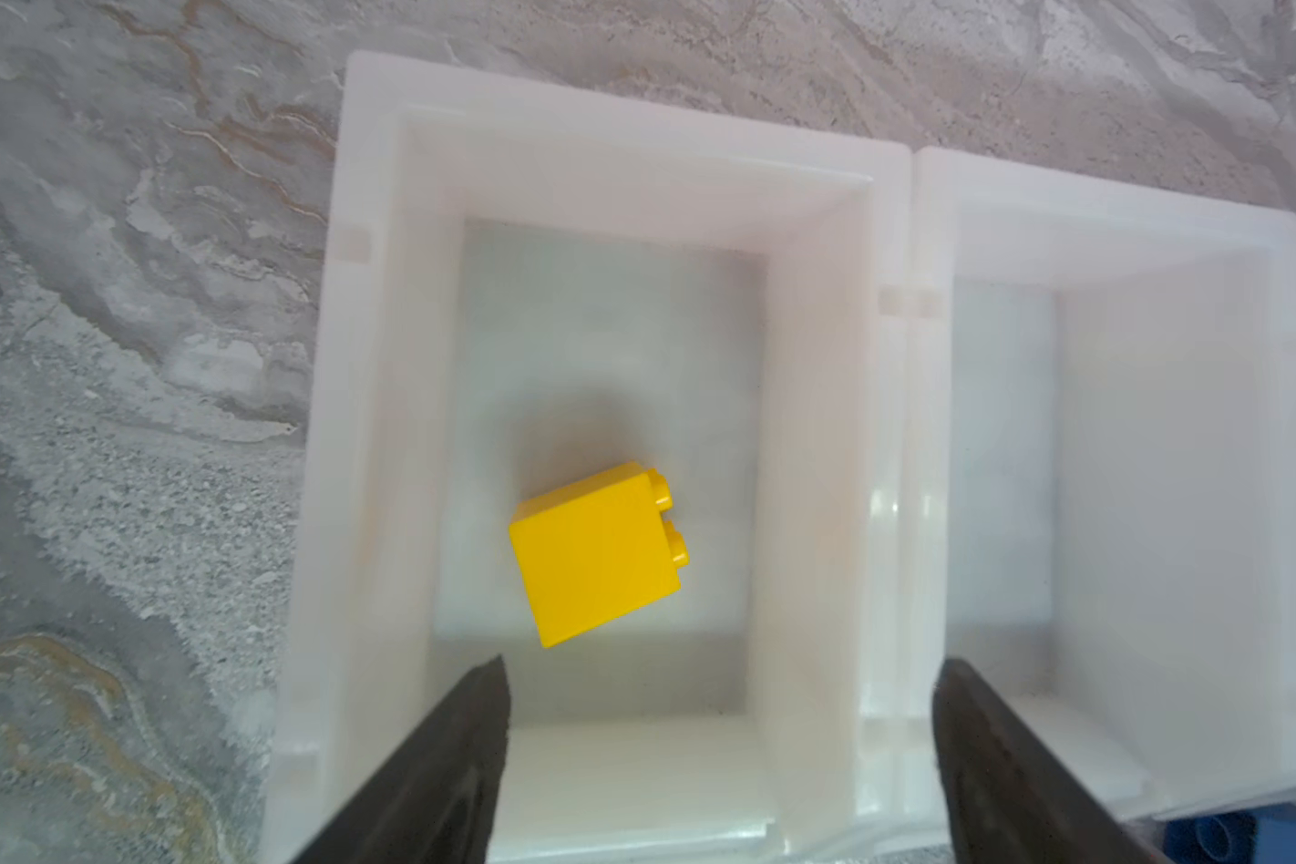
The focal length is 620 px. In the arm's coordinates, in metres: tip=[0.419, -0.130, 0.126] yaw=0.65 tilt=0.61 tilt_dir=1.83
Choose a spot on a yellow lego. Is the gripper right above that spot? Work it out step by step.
Yellow lego: pixel (597, 545)
Where the gripper would land: (643, 570)
Offset right in the image ≈ -0.012 m
Offset up in the image ≈ 0.007 m
Image right, in the arm's axes = (cos(yaw), sin(yaw)) = (cos(0.65), sin(0.65)) = (0.796, 0.605)
Image up, in the arm's axes = (-sin(yaw), cos(yaw)) = (-0.605, 0.796)
Move = offset right · image right + offset up · image up = -0.012 · (0.796, 0.605) + 0.007 · (-0.605, 0.796) = (-0.014, -0.002) m
Goal = tip + move = (0.419, -0.130) + (-0.014, -0.002) = (0.405, -0.132) m
Distance to move = √((-0.014)² + (-0.002)²) = 0.014 m
Lined up (within 0.02 m)? 0.014 < 0.02, so yes
